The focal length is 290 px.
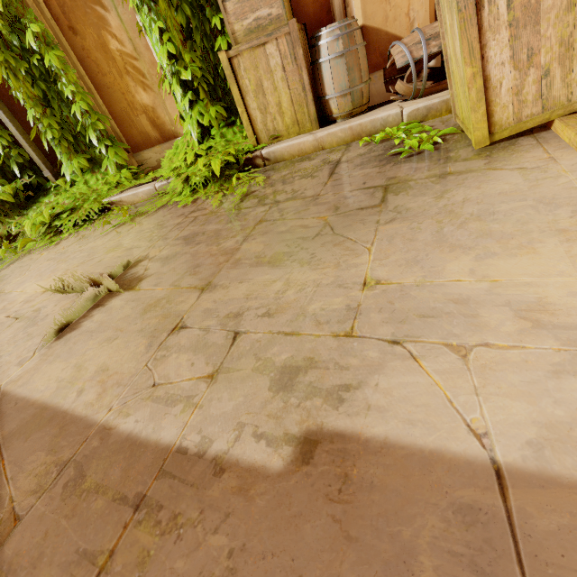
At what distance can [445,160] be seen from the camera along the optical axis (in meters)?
1.94

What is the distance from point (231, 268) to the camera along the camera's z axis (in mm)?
1680

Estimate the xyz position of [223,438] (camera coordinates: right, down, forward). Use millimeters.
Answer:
(-197, 452, 869)

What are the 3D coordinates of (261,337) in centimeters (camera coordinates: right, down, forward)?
(-11, 20, 116)

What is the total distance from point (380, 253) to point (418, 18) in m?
3.20

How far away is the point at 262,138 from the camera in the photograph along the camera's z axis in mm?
3475

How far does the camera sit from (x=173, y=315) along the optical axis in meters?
1.48

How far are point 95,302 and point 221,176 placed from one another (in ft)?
6.63

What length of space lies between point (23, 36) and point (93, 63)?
2.39 ft

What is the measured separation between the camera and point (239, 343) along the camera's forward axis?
1166 millimetres

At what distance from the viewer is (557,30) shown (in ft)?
4.97

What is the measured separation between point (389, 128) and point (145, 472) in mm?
3248

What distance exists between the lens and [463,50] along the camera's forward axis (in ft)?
5.35

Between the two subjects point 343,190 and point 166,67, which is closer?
point 343,190

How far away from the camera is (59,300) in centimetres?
209

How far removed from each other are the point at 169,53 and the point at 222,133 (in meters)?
1.02

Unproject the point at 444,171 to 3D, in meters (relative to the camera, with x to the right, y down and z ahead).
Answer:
(0.98, -0.73, 1.81)

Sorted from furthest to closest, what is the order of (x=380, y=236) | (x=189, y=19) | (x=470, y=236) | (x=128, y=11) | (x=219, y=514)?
(x=128, y=11) → (x=189, y=19) → (x=380, y=236) → (x=470, y=236) → (x=219, y=514)

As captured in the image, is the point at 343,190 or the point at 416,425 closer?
the point at 416,425

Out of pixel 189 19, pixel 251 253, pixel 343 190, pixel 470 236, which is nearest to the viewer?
pixel 470 236

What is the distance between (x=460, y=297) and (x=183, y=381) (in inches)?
41.5

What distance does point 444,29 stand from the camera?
2.10m
